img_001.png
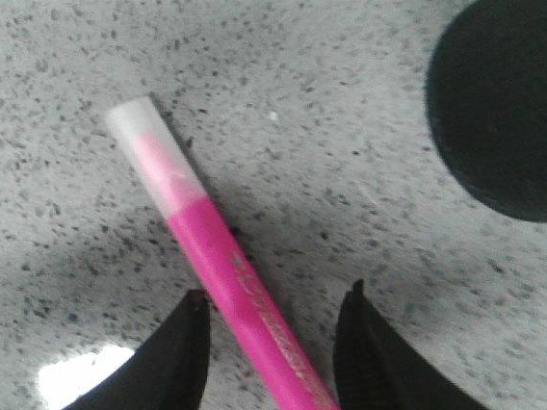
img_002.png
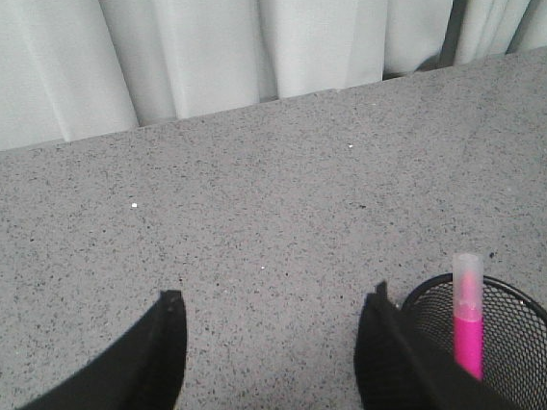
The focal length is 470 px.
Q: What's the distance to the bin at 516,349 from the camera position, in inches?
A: 10.5 inches
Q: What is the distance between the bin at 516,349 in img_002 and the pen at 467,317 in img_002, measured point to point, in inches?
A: 2.9 inches
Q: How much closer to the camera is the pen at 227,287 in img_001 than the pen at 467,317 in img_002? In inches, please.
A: 3.0 inches
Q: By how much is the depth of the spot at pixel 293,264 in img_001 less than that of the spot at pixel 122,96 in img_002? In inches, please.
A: 11.5 inches
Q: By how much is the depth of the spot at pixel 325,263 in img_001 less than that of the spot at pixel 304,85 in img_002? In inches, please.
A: 14.1 inches
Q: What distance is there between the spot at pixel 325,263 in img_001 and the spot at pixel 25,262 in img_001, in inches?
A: 3.7 inches
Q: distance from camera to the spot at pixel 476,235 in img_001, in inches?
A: 6.5 inches
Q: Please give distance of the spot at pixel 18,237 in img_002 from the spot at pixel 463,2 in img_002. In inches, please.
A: 20.7 inches
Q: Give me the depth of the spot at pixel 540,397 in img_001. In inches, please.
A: 6.7 inches
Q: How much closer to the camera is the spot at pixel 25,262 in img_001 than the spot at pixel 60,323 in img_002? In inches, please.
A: 7.8 inches
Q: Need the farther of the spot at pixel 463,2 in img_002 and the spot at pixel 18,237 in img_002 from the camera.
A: The spot at pixel 463,2 in img_002
